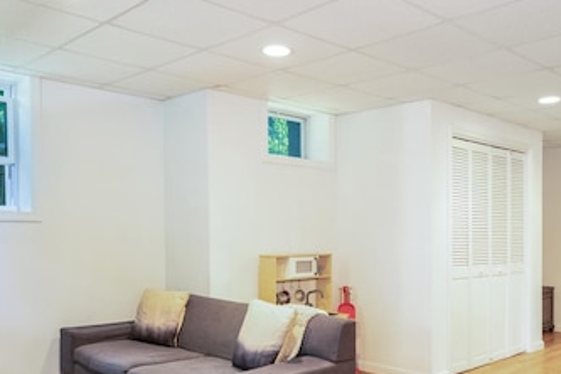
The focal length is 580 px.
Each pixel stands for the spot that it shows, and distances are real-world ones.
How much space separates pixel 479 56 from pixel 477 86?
2.71 ft

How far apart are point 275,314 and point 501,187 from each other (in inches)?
139

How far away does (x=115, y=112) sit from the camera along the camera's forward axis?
4879mm

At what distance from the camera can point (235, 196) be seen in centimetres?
491

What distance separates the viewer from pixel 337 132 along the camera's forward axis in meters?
5.89

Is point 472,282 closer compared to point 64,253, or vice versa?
point 64,253

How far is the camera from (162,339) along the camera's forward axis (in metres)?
4.31

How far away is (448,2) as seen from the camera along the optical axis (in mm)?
3056

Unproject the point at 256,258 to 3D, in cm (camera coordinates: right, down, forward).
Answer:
(-21, 63, 506)

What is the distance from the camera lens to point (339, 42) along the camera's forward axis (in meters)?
3.66

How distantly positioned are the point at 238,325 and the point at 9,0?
2383 millimetres

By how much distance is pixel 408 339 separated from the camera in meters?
5.17

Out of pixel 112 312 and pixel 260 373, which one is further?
pixel 112 312

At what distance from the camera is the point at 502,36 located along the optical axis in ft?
11.6

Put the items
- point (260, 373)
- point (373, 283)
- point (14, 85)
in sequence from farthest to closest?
point (373, 283)
point (14, 85)
point (260, 373)

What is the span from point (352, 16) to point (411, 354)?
125 inches

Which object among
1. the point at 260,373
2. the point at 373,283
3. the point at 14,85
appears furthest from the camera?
the point at 373,283

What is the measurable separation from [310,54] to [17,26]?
5.76 feet

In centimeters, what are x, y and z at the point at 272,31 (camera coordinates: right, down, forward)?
(-5, -87, 344)

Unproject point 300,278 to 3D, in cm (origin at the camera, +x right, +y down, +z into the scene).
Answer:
(18, 83, 522)

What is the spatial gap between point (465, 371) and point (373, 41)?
340cm

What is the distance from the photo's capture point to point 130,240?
489 cm

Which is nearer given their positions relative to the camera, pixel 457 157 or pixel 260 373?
pixel 260 373
